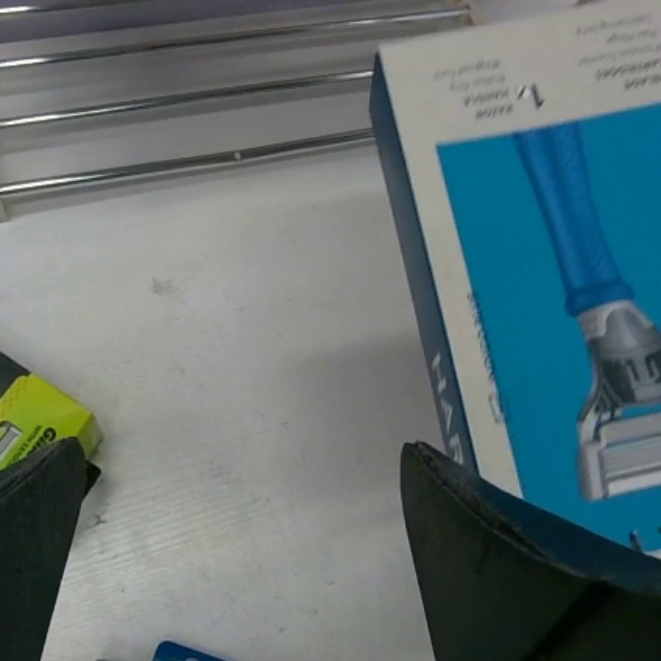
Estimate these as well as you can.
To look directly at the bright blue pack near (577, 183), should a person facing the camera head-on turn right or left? left
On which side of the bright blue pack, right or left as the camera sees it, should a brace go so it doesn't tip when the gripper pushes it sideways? right
